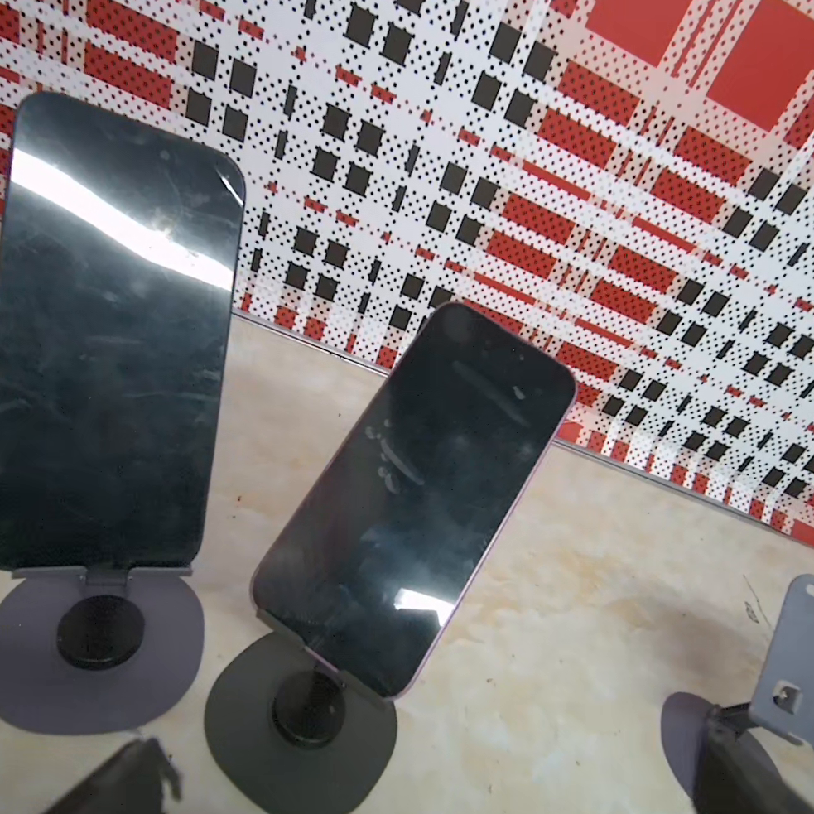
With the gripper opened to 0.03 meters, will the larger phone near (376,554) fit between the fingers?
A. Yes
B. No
B
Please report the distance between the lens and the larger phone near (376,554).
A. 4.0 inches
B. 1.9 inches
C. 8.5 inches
C
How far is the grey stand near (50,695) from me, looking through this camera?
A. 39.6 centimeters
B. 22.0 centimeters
B
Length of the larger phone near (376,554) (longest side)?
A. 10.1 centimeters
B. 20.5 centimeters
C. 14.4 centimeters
C
